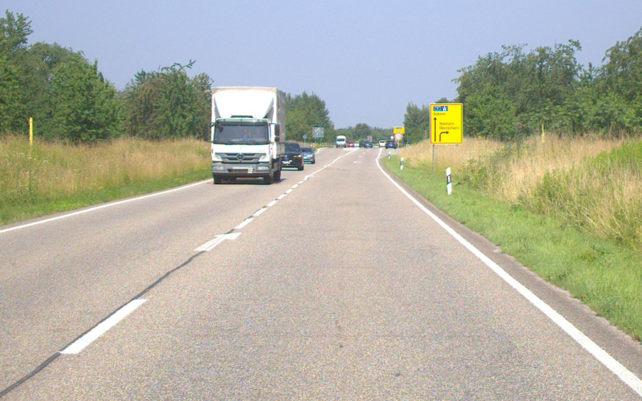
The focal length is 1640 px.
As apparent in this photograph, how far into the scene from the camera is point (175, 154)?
79.4 m

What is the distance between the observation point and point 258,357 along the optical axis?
11896mm

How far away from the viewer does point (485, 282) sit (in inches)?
709

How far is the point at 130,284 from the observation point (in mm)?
17437

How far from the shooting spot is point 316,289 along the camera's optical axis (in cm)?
1712

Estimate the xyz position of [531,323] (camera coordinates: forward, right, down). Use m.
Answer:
(14.10, 1.82, 1.05)

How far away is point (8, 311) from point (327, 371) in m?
4.73

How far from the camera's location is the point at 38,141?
183 feet

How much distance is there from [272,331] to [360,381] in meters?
2.82

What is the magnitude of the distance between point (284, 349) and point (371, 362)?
89 cm

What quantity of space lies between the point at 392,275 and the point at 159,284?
9.76 feet

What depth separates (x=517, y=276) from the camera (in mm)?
18792

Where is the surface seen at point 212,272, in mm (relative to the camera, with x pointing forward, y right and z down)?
(19091, -1263, 833)

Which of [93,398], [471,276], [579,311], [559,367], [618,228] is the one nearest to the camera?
[93,398]

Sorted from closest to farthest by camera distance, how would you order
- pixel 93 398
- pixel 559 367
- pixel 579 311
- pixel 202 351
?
pixel 93 398
pixel 559 367
pixel 202 351
pixel 579 311

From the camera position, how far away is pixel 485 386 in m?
10.4

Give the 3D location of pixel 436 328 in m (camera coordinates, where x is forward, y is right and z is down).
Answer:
(13.70, 0.97, 1.06)

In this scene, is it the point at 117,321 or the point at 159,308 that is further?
the point at 159,308

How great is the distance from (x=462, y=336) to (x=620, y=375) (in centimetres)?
241

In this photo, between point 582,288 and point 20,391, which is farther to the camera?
point 582,288

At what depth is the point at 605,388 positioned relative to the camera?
34.3 ft

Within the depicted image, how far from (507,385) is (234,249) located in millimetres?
12628
